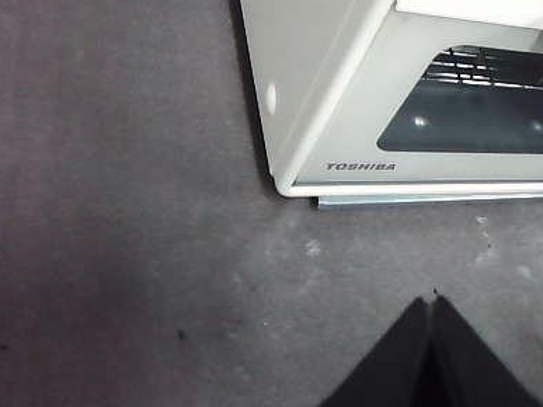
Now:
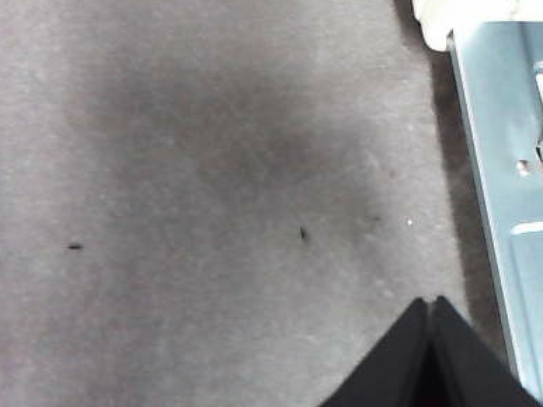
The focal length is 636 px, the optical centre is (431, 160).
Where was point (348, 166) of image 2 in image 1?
[218, 283]
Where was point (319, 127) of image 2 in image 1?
[196, 255]
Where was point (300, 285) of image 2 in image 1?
[177, 373]
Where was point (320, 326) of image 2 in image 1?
[192, 403]
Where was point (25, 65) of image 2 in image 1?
out of view
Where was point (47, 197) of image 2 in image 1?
out of view
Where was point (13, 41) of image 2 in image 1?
out of view
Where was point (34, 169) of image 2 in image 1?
out of view
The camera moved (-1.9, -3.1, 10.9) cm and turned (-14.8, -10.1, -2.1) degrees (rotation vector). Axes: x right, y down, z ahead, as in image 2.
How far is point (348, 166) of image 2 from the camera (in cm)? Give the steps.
Same point in image 1: (218, 283)
Lens distortion: small
Corrected for the turn = (218, 283) rotated by (14.8, 10.1, 2.1) degrees = (338, 110)
Shift in y = 110 − 166 = -56 px
Pixels from centre = 110 − 160 = -50 px
Depth = (focal length × move down − pixels from centre × move ahead) / shift = (636 × (-3.1) − (-50) × 10.9) / (-56) = (-1971.6 − (-545)) / (-56) = -1426.6 / (-56) = 25.5 cm
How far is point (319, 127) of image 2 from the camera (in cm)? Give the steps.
Same point in image 1: (196, 255)
Lens distortion: small
Corrected for the turn = (196, 255) rotated by (14.8, 10.1, 2.1) degrees = (318, 83)
Shift in y = 83 − 127 = -44 px
Pixels from centre = 83 − 160 = -77 px
Depth = (focal length × move down − pixels from centre × move ahead) / shift = (636 × (-3.1) − (-77) × 10.9) / (-44) = (-1971.6 − (-839.3)) / (-44) = -1132.3 / (-44) = 25.7 cm
